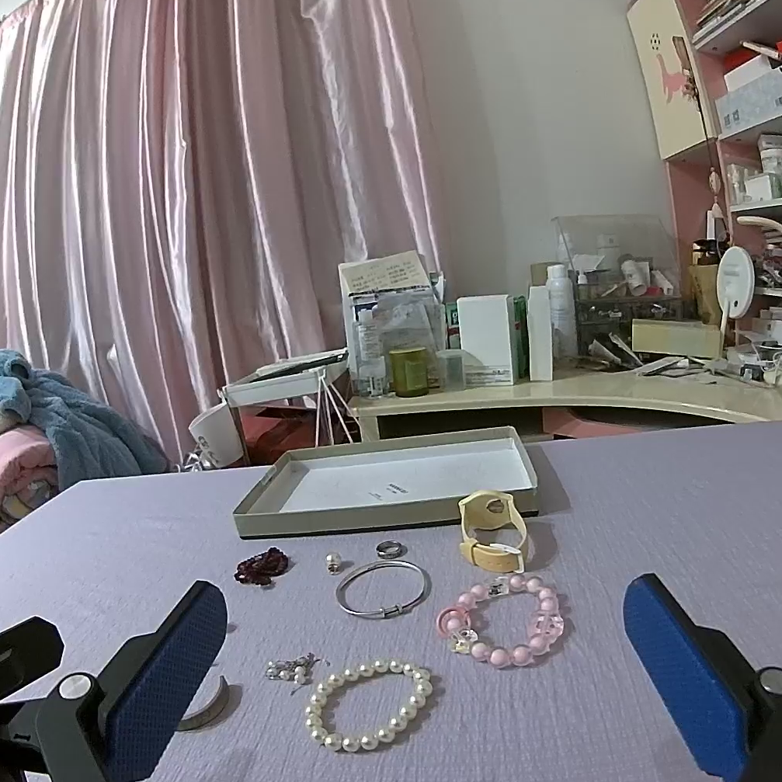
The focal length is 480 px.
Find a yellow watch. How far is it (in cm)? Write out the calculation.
Position in the image: (494, 530)
Edge pixels: (461, 533), (527, 531)
Apparent size = sqrt((527 - 461)**2 + (533 - 531)**2) = 66 px
Actual size ~ 5.7 cm
Distance = focal length * actual size / apparent size = 480 * 5.7 / 66 = 41.5 cm
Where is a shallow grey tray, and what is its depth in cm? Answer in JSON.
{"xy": [265, 496], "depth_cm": 51.9}
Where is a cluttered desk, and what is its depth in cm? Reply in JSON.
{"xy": [660, 395], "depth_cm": 79.3}
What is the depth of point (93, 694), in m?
0.06
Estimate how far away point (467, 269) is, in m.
1.23
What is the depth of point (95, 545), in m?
0.46
